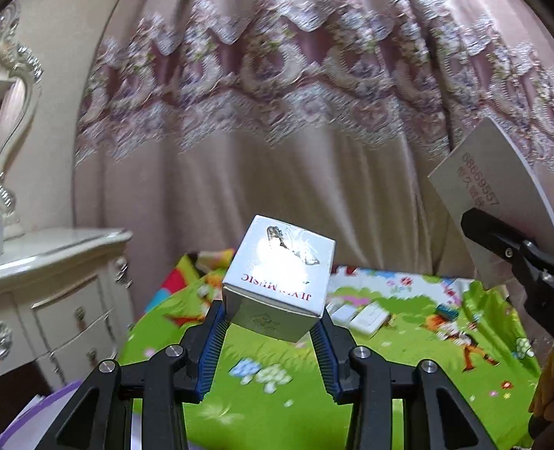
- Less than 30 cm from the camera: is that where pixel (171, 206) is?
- no
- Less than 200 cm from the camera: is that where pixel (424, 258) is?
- yes
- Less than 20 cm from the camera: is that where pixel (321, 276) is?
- yes
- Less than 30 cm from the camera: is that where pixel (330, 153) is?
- no
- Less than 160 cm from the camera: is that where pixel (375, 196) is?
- yes
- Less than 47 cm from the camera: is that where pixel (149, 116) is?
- no
